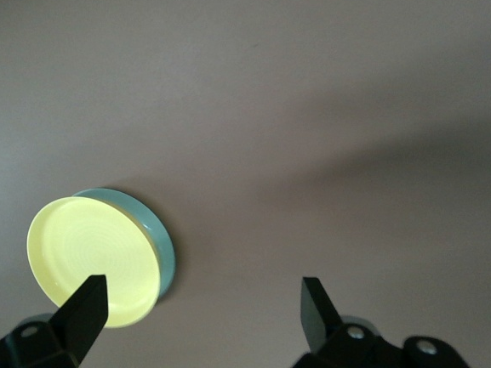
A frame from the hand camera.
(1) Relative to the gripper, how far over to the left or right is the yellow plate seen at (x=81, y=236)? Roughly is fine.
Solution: From here, 18 cm left.
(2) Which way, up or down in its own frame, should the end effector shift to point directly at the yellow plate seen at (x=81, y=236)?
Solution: Shift down.
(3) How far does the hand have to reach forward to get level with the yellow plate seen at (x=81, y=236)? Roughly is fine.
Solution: About 25 cm along the axis.
